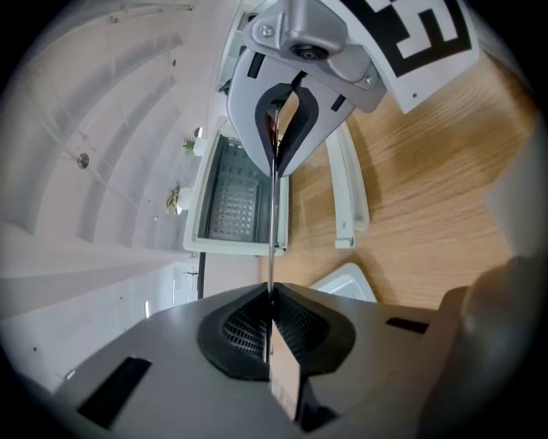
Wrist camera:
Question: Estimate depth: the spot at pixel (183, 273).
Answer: 363.9 centimeters.

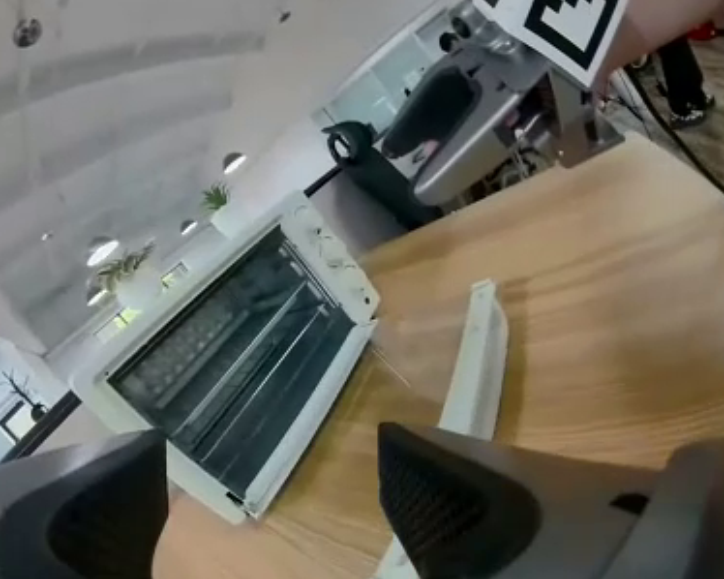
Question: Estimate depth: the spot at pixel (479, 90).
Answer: 17.1 centimeters.

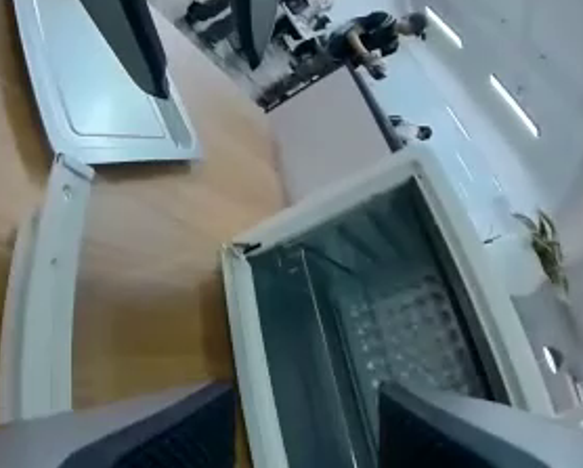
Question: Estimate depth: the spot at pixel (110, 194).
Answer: 26.9 centimeters.

